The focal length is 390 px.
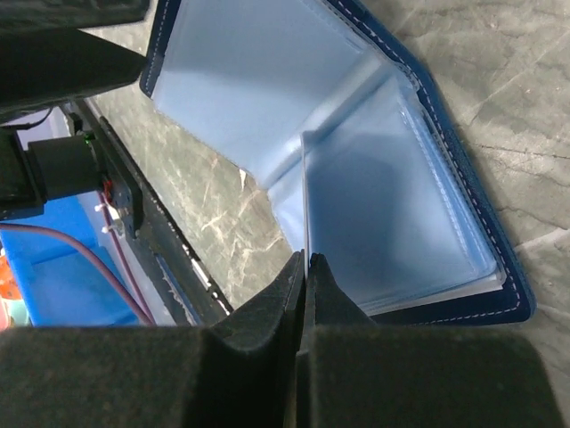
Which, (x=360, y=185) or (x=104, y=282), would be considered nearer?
(x=360, y=185)

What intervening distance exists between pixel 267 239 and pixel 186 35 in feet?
0.372

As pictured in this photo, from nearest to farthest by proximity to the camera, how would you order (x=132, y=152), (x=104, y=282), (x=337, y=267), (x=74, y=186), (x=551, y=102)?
(x=551, y=102) → (x=337, y=267) → (x=132, y=152) → (x=74, y=186) → (x=104, y=282)

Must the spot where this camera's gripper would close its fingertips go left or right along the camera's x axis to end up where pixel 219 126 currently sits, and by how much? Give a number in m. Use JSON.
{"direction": "left", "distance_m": 0.037}

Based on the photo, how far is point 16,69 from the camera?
136mm

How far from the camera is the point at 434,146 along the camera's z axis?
110mm

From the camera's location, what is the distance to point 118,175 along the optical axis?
1.323ft

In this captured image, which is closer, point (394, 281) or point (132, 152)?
point (394, 281)

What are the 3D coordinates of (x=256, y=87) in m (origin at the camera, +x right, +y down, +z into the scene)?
(-0.010, -0.047, 0.146)

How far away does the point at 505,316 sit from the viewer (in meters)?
0.106

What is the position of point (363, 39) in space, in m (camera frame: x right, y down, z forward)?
(0.024, -0.053, 0.116)

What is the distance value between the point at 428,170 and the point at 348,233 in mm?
43

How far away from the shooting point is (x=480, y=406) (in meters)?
0.028

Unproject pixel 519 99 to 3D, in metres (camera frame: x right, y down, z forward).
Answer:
(0.061, -0.030, 0.093)

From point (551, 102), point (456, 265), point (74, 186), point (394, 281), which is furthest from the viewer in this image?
point (74, 186)

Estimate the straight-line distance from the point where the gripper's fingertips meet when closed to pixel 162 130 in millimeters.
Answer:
201

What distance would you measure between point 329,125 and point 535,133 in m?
0.069

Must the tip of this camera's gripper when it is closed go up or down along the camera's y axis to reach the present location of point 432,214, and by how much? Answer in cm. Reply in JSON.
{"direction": "up", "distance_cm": 1.8}

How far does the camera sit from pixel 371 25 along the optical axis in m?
0.118

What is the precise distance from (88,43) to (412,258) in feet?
0.458

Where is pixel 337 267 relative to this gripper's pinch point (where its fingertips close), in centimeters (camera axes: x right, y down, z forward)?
(1.2, 0.3, 0.6)

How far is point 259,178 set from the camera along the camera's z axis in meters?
0.182

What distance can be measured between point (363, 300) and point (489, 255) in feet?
0.180

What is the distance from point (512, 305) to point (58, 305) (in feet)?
1.936

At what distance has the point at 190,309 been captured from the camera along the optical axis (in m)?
0.361

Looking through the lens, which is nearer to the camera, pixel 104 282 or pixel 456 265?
pixel 456 265

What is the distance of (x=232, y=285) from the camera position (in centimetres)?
27.7
